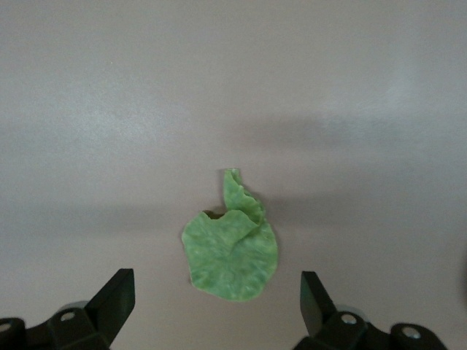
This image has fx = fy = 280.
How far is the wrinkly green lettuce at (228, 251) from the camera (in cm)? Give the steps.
Real size ~ 12.4 cm
Edges: (201, 290), (262, 204)
Apparent size = sqrt((262 - 201)**2 + (290 - 204)**2) = 105 px
Distance = focal length * real size / apparent size = 280 * 12.4 / 105 = 33.1 cm
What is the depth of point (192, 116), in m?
0.30
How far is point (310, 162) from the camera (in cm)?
31.0
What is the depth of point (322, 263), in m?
0.33
